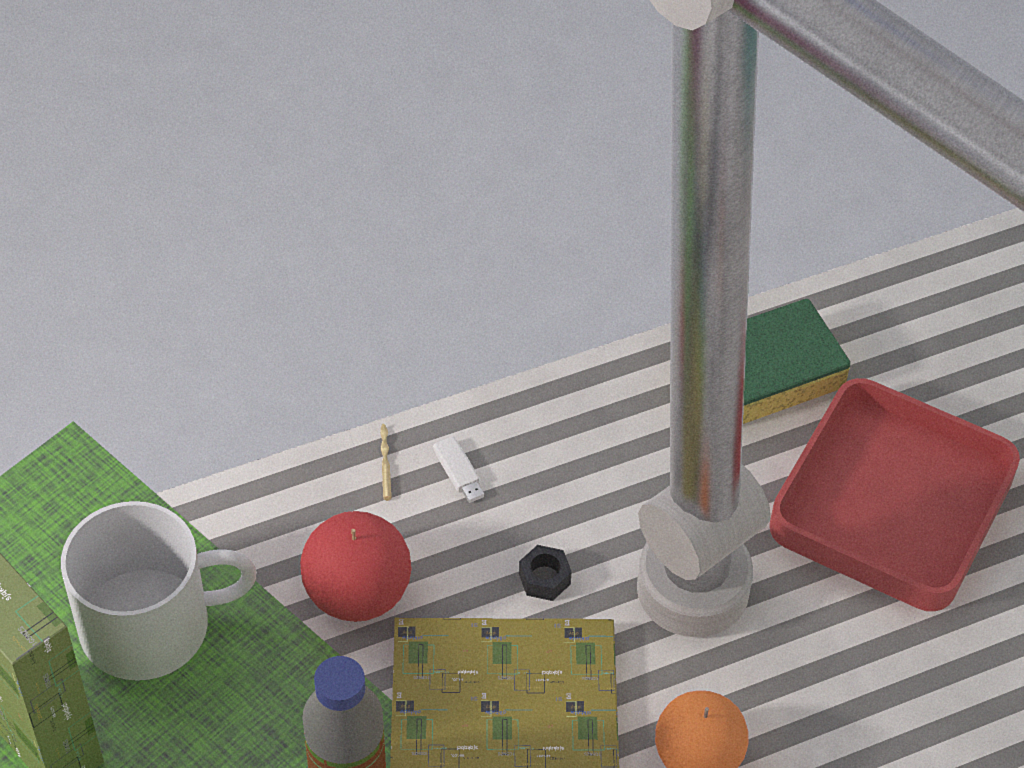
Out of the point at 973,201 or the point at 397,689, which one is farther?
the point at 973,201

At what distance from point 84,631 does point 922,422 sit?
2.019 ft

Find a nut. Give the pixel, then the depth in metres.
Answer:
[545,560], 1.575 metres

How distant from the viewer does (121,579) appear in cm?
156.4

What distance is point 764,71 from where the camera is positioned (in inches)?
124.87

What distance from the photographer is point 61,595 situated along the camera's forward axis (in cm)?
156.0

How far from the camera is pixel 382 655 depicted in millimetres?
1537

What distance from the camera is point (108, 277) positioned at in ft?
9.61

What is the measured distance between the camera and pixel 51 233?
2.97 meters

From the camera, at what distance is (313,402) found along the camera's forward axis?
9.244 feet

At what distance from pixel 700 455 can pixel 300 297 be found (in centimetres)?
156.0

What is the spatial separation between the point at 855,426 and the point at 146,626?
1.756ft

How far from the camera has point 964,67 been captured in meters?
1.12

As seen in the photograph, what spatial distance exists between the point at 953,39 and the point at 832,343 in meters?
1.66

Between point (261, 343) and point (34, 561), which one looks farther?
point (261, 343)

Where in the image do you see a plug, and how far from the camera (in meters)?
(458, 468), 1.619 meters

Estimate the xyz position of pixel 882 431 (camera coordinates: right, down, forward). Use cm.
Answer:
(26.9, 3.5, 165.2)

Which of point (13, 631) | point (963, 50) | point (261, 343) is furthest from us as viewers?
point (963, 50)

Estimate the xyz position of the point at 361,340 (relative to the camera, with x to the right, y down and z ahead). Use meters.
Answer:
(-0.191, -0.055, 2.877)
